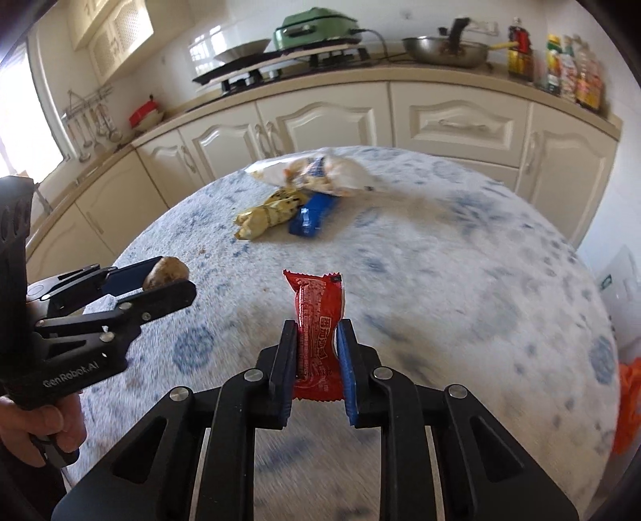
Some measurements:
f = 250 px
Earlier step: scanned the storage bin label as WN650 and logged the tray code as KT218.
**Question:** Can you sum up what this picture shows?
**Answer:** A black gripper holds a red wrapped snack over a round table with a patterned cloth in a kitchen, while another gripper at the left holds a small brownish object.

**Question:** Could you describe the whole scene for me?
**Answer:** This is a kitchen with cream cabinets curving around a round table covered in a white and blue-grey patterned cloth. A few wrappers or packets lie on the table, and two black grippers are in view, one holding a red packet and the other a brownish lump. Behind the table, the counter holds a stove, pans and bottles, with a bright window on the left.

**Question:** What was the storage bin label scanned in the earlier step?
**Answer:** WN650

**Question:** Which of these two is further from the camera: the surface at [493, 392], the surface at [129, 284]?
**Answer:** the surface at [129, 284]

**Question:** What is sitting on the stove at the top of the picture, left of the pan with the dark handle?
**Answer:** It is a green kitchen appliance with a cord, resembling a sandwich press or small grill.

